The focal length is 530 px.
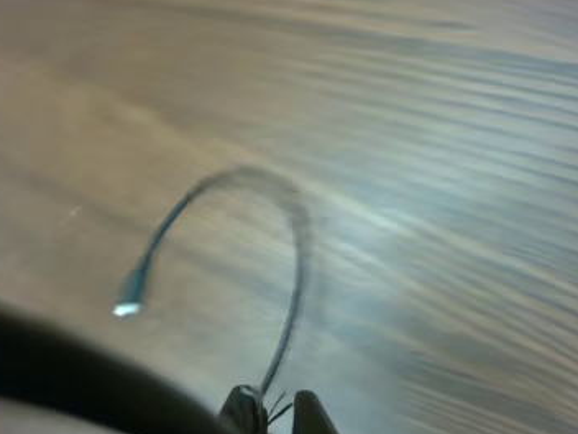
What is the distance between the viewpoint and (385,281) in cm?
32.6

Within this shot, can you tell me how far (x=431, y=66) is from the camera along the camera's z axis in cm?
32.3

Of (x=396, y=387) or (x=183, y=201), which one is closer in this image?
(x=396, y=387)

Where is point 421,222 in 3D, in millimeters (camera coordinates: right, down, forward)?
(80, 3, 322)

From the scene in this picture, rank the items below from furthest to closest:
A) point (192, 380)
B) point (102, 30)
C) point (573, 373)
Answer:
point (102, 30) > point (192, 380) > point (573, 373)

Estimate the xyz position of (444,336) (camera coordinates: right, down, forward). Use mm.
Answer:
(92, 71, 316)

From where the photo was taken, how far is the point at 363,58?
333 mm

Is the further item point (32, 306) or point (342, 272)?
point (32, 306)

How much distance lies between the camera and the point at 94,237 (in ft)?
1.237

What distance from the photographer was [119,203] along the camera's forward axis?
373 mm

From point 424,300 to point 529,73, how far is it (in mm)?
146

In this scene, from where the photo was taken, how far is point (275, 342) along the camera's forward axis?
342mm

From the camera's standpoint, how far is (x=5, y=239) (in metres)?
0.396

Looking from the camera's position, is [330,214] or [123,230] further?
[123,230]

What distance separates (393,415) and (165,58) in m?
0.277

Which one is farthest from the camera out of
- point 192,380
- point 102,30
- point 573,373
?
point 102,30

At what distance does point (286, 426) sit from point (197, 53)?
253 millimetres

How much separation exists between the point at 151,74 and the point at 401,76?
0.557ft

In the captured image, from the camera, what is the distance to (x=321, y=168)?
33.8 cm

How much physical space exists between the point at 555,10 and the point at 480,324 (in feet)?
0.613

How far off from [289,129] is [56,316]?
216 mm

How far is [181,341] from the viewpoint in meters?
0.358

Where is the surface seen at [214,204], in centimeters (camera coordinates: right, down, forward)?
(-5.0, -0.8, 35.5)
